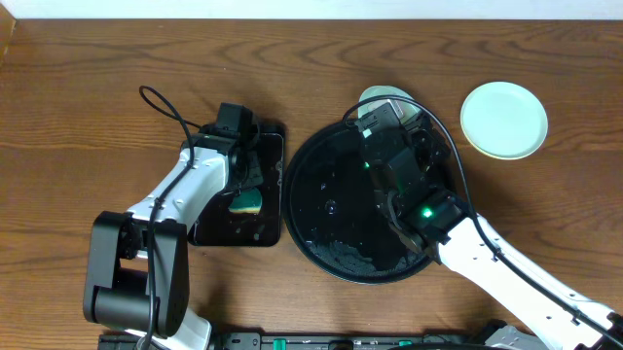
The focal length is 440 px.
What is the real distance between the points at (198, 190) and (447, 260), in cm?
31.5
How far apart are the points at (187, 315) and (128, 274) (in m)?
0.150
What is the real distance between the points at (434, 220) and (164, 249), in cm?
31.5
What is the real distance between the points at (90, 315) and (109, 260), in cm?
6.4
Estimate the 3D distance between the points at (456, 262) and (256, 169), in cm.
42.0
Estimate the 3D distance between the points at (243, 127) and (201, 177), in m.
0.190
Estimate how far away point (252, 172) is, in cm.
82.4
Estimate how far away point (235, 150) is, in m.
0.663
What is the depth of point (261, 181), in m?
0.821
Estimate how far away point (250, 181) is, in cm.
82.1
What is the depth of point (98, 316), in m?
0.460
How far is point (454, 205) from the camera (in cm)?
55.0
